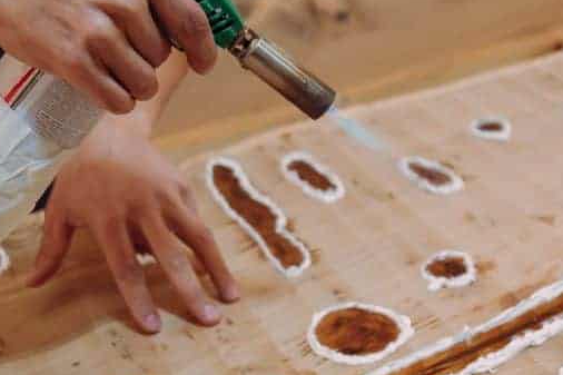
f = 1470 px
(1) Depth reading at the butane torch seen at (51, 125)?
(1) 37.7 inches (2) 73.3 inches (3) 10.0 inches (4) 19.4 inches
Solution: (1)
(2) Depth of the metal torch nozzle seen at (283, 73) from the viewer?
(1) 23.0 inches (2) 38.9 inches
Solution: (2)
(3) From this vantage point, how far off is point (111, 229)?
(1) 83.3 inches (2) 44.8 inches (3) 155.2 inches
Solution: (2)
(4) How much distance separates the camera from point (383, 334)?
(1) 42.7 inches (2) 78.5 inches (3) 23.2 inches
Solution: (1)
